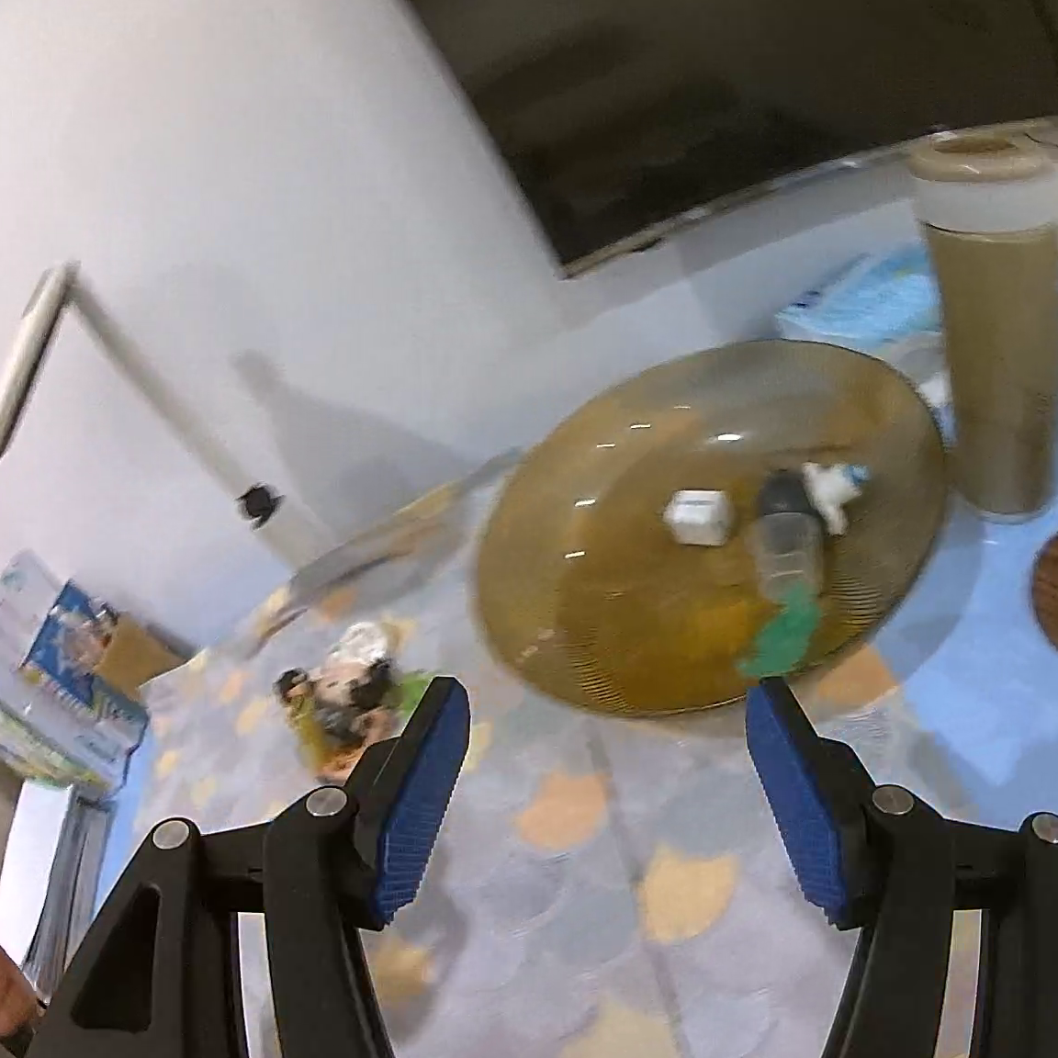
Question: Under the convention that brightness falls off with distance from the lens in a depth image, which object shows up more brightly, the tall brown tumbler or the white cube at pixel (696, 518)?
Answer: the tall brown tumbler

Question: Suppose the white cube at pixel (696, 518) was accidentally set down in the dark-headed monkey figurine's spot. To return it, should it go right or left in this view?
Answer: right

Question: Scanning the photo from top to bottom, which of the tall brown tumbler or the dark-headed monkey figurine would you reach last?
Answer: the dark-headed monkey figurine

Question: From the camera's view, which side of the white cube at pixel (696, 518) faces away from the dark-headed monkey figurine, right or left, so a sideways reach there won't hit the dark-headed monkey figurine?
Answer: right

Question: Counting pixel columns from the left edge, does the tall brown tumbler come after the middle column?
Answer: yes

